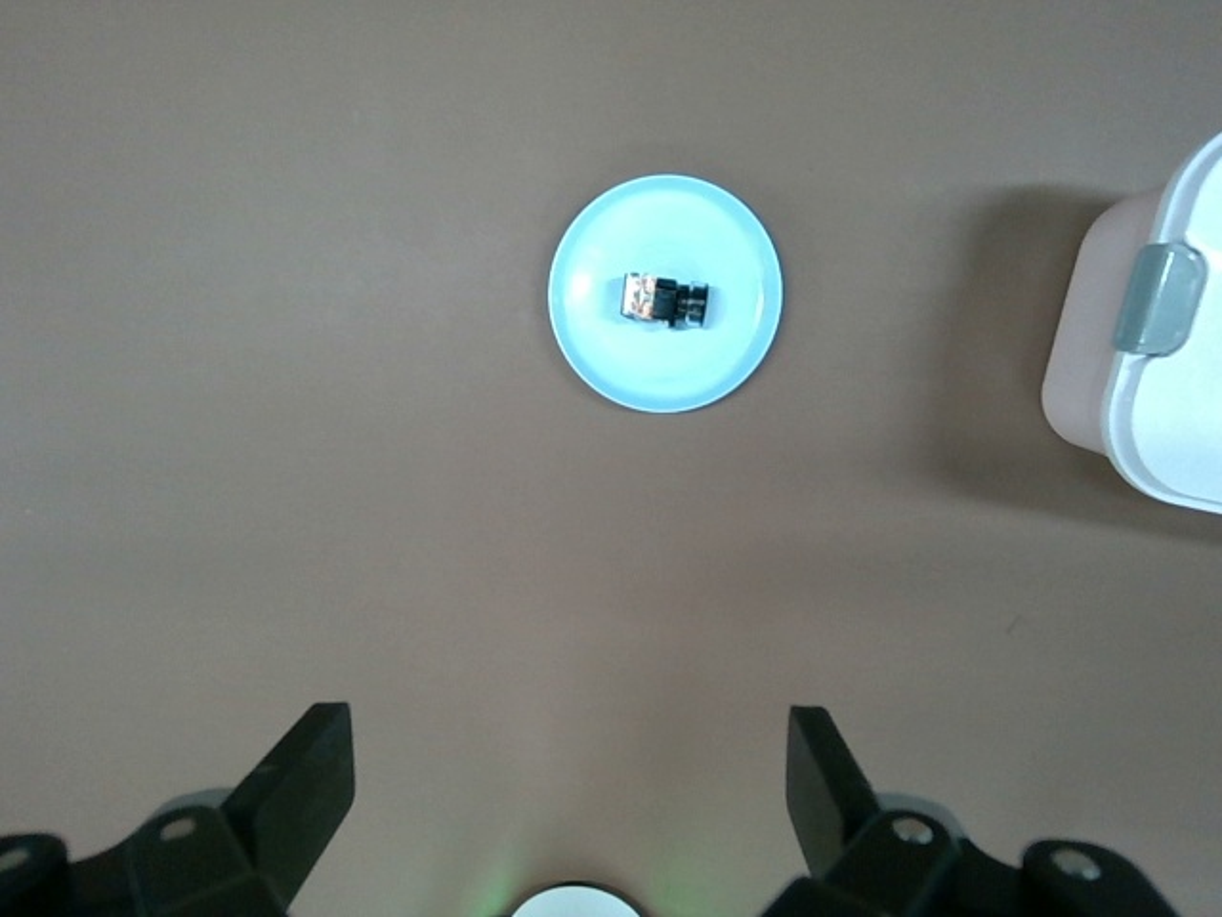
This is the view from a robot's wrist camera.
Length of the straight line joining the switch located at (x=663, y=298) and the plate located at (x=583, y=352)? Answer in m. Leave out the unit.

0.080

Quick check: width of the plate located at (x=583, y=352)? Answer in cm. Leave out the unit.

18.7

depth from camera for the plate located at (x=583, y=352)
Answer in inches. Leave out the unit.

23.9

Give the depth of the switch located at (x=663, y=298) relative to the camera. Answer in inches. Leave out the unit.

22.7

